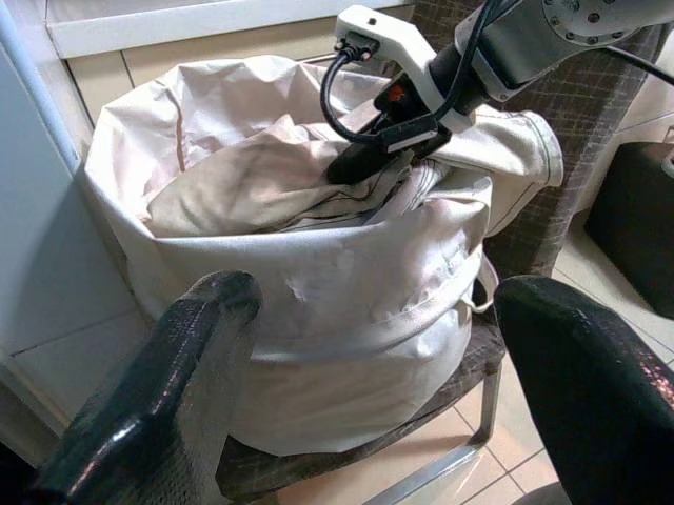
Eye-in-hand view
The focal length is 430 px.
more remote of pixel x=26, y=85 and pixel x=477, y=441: pixel x=477, y=441
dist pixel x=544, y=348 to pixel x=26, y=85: 33.3 cm
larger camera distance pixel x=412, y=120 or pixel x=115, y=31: pixel x=115, y=31
